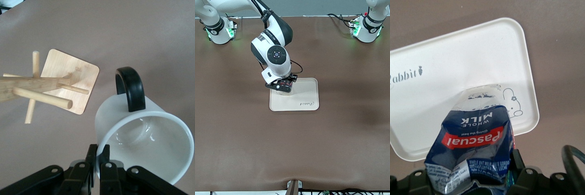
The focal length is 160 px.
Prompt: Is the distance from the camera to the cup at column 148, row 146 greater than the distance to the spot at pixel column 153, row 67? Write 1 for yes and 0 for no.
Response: 0

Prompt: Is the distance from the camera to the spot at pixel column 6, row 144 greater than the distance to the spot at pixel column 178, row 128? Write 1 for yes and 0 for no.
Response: 1

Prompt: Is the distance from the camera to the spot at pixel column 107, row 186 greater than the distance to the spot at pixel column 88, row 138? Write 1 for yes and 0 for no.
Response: 0

